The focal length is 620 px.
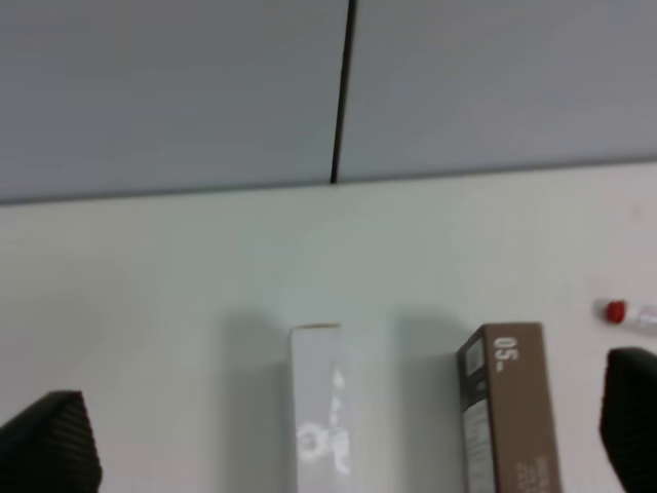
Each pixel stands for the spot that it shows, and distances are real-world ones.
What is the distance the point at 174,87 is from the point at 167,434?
0.626 feet

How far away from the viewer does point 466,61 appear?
0.30 meters

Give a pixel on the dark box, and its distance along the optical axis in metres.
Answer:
(508, 406), 0.306 metres

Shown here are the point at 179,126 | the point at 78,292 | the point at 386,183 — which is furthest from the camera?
the point at 386,183

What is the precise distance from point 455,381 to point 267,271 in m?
0.13

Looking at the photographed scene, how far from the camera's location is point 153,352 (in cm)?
36.9

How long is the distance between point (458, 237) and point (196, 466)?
0.21 meters

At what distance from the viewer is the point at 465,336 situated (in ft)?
1.26

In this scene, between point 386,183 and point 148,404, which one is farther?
point 386,183

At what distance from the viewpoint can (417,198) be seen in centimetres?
41.3

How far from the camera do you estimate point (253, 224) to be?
400mm

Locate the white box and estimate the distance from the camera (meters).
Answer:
(322,411), 0.305 meters

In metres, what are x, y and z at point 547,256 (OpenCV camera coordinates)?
(0.138, 0.004, 0.404)

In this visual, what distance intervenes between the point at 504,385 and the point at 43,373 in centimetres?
25.6

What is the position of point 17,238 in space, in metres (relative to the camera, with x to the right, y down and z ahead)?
(-0.195, -0.007, 0.387)

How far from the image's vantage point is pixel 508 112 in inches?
13.82

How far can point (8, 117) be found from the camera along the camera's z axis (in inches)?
12.22

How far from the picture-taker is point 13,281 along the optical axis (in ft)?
1.24

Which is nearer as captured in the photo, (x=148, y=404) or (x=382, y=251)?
(x=148, y=404)
